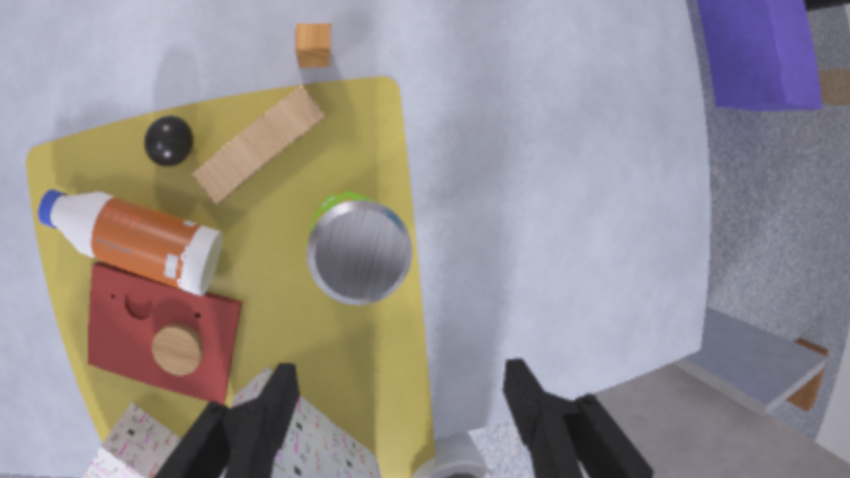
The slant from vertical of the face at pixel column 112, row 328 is 90°.
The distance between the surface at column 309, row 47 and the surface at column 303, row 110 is 2.0 in.
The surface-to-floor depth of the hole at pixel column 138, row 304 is 0.3 in.
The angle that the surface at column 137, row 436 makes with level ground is 90°.
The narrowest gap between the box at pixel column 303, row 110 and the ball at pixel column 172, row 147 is 0.5 in.
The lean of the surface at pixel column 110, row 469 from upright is 89°.
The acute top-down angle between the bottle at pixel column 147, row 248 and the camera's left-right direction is 21°.
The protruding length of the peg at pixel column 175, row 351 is 0.5 in.
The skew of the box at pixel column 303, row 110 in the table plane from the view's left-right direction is 36°.
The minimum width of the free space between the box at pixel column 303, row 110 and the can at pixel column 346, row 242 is 1.9 in.
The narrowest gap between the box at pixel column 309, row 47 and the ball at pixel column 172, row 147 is 3.7 in.
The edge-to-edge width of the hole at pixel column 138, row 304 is 1.1 in.
